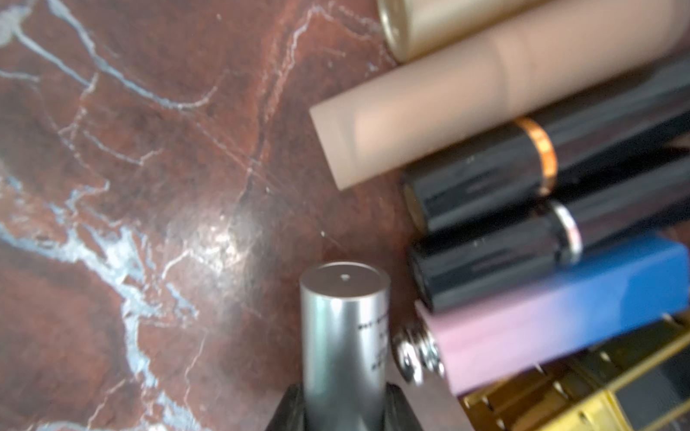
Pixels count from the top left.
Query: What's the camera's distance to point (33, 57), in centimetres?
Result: Looks like 7.3 centimetres.
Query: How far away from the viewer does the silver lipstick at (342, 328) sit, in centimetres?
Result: Somewhere near 6.6 centimetres.
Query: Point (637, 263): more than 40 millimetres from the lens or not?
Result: Yes.
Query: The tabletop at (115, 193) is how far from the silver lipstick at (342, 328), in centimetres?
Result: Somewhere around 7.2 centimetres.
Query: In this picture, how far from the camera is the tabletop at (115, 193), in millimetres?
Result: The camera is 81 millimetres from the tabletop at (115, 193).
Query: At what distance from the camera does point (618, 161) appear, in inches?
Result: Close to 2.9 inches.
